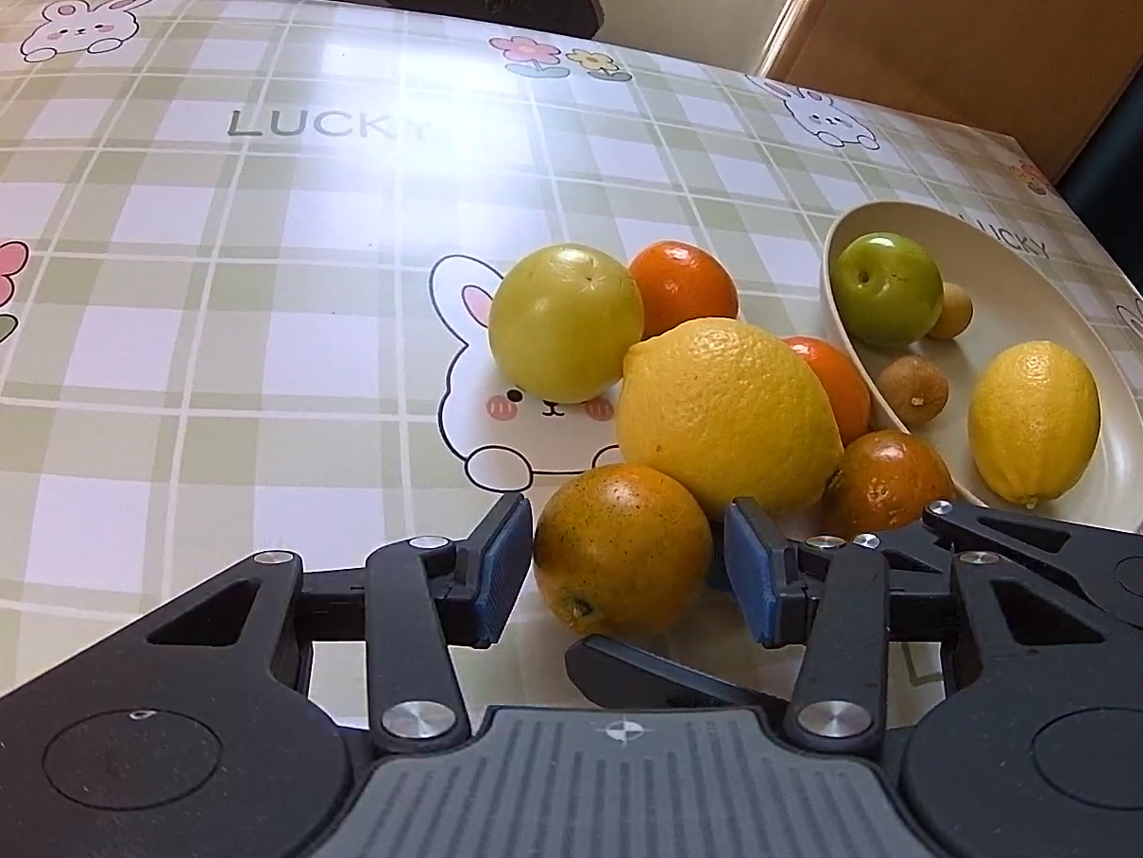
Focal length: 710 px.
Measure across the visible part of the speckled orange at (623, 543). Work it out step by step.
Physical span ≈ 3.8 cm
Opposite edges: (622, 463), (625, 634)
Span in pixels = √((625 - 622)² + (634 - 463)²) = 171 px
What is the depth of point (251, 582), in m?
0.083
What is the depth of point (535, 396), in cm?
21.8
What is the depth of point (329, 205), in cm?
24.3
